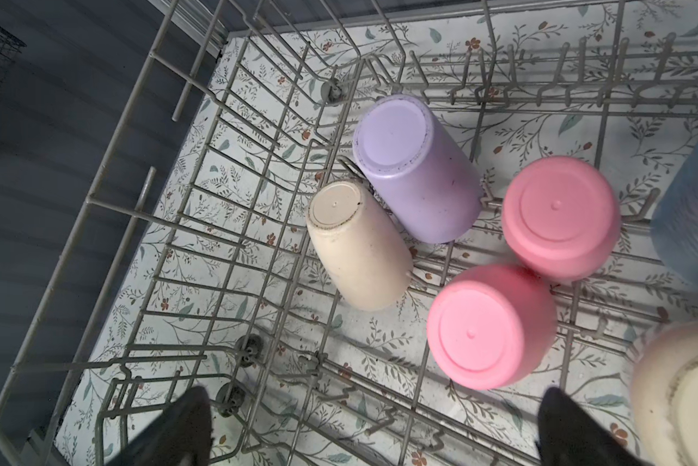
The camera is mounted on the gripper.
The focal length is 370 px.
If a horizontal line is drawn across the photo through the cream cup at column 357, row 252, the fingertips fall below it.
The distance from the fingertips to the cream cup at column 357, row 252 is 8 inches.
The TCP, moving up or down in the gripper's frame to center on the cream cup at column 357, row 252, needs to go 3 inches down.
